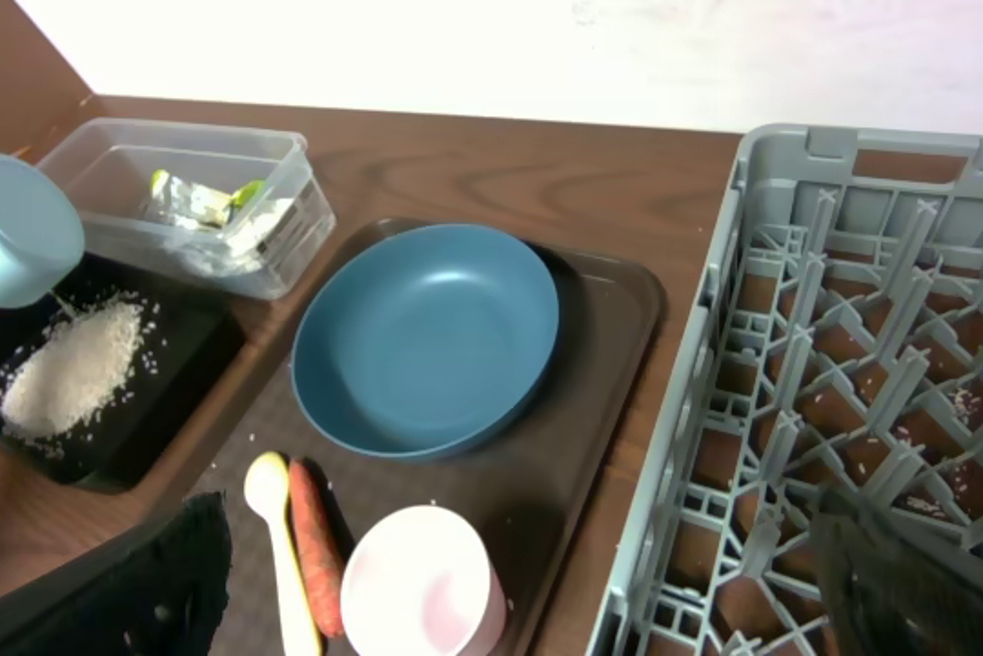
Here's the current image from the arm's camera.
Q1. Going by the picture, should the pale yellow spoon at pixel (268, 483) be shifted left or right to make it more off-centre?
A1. Left

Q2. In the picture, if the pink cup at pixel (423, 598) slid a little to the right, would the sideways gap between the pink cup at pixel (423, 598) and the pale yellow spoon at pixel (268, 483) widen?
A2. Yes

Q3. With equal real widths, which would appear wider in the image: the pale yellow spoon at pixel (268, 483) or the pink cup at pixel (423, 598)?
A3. The pink cup

